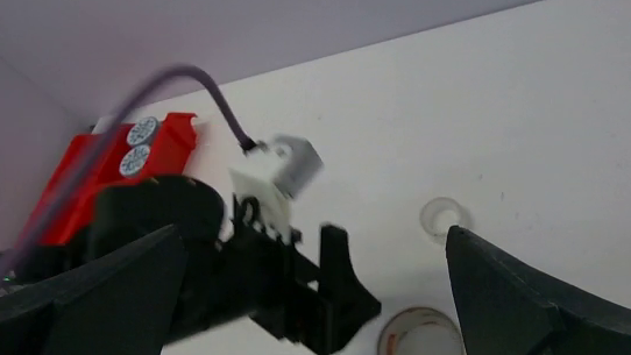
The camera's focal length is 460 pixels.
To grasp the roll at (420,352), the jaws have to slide right.
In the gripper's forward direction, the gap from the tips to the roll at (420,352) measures 8.1 cm.
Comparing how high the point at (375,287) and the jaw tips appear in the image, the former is lower.
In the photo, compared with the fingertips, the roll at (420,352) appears lower.
